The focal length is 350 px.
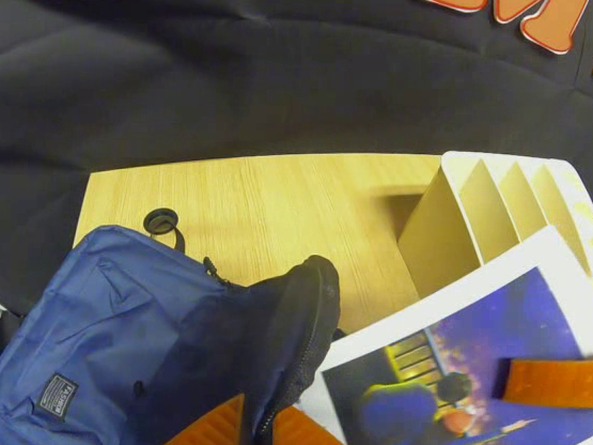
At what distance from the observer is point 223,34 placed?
1.152ft

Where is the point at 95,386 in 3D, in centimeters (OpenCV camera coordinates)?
(-17.9, 16.7, 23.7)

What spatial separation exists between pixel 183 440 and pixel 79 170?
0.574 m

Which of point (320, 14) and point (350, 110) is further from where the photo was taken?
point (350, 110)

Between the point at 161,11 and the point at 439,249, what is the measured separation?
47.8 cm

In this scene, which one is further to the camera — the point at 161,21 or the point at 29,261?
the point at 29,261

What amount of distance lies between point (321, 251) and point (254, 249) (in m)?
0.101

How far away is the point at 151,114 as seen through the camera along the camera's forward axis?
45.4 cm

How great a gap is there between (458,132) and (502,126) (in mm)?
109

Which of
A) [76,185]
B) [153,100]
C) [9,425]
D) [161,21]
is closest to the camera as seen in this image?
[9,425]

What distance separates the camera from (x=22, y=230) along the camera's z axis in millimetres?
497

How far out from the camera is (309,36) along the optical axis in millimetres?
374

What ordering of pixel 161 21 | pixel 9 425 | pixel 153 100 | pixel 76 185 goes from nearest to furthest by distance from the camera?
pixel 9 425
pixel 161 21
pixel 153 100
pixel 76 185

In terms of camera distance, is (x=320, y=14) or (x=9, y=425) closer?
(x=9, y=425)

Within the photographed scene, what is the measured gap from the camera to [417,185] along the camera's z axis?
2.137ft

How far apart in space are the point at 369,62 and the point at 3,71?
481mm

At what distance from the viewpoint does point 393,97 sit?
1.674 feet

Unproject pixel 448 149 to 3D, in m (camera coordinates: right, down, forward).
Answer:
(0.336, -0.187, 0.688)

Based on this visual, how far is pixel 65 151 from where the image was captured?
17.61 inches

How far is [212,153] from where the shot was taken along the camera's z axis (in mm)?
581

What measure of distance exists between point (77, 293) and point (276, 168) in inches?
16.91

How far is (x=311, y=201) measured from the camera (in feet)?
1.911

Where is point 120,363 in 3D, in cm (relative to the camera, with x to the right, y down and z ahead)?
(-16.2, 14.8, 26.3)
